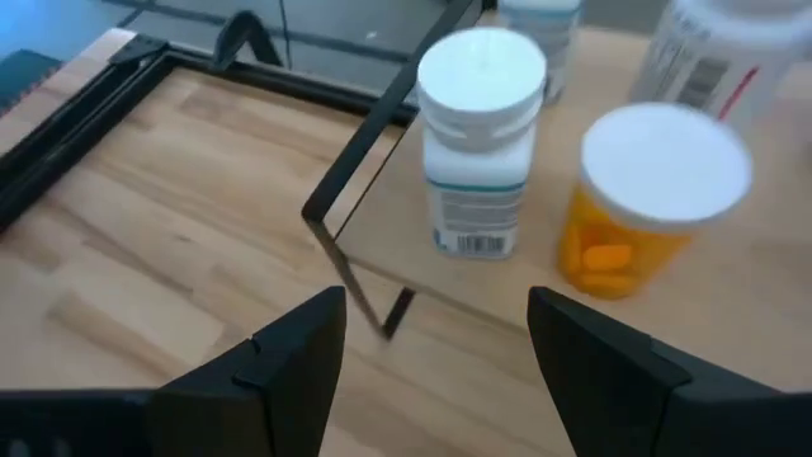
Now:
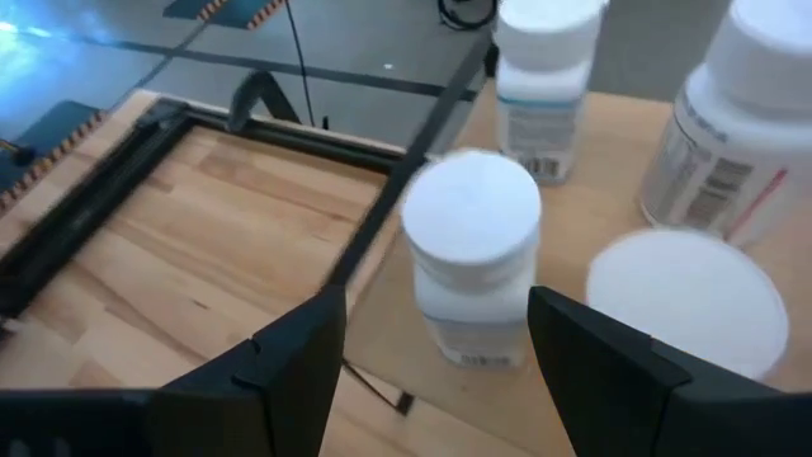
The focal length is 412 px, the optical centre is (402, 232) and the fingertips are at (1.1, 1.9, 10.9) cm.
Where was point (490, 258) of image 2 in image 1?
[496, 108]
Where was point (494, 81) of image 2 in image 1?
[489, 10]
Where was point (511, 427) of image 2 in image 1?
[502, 307]
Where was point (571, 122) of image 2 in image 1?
[564, 35]
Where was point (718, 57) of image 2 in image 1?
out of view
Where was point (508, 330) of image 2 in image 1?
[506, 197]
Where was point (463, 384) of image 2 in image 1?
[457, 273]
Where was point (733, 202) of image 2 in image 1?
[711, 102]
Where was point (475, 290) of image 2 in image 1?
[479, 147]
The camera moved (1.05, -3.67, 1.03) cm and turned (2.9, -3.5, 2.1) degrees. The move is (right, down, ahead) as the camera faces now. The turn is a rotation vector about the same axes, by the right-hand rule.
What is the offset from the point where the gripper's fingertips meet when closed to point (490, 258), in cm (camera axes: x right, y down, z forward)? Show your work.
Match in image 1: (496, 108)
Lens distortion: small
With the camera's turn undone = (496, 108) rotated by (-2.9, 3.5, -2.1) degrees = (517, 125)
Disparity in y = 125 - 258 = -133 px
Pixels from centre = 125 - 232 = -107 px
Depth = (focal length * move down - pixels from centre * move ahead) / disparity = (412 * (-3.67) - (-107) * 1.03) / (-133) = (-1512.04 - (-110.21)) / (-133) = -1401.83 / (-133) = 10.5 cm
Right of the camera = (x - centre x) * depth / focal length = (490 - 402) * 10.5 / 412 = 2.2 cm
Down from the camera = (y - centre y) * depth / focal length = (258 - 232) * 10.5 / 412 = 0.7 cm
Offset = (right, down, depth) - fingertips = (2.2, 0.7, 10.5) - (1.1, 1.9, 10.9) = (1.1, -1.2, -0.4) cm
Between the fingers? maybe
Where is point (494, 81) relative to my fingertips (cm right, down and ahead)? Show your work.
Match in image 1: (489, 10)
Lens distortion: small
With the camera's turn undone = (489, 10) rotated by (-2.9, 3.5, -2.1) degrees = (505, 30)
Disparity in y = 30 - 81 = -51 px
Pixels from centre = 30 - 232 = -202 px
Depth = (focal length * move down - pixels from centre * move ahead) / disparity = (412 * (-3.67) - (-202) * 1.03) / (-51) = (-1512.04 - (-208.06)) / (-51) = -1303.98 / (-51) = 25.6 cm
Right of the camera = (x - centre x) * depth / focal length = (494 - 402) * 25.6 / 412 = 5.7 cm
Down from the camera = (y - centre y) * depth / focal length = (81 - 232) * 25.6 / 412 = -9.4 cm
Offset = (right, down, depth) - fingertips = (5.7, -9.4, 25.6) - (1.1, 1.9, 10.9) = (4.6, -11.3, 14.7) cm
Between the fingers? no
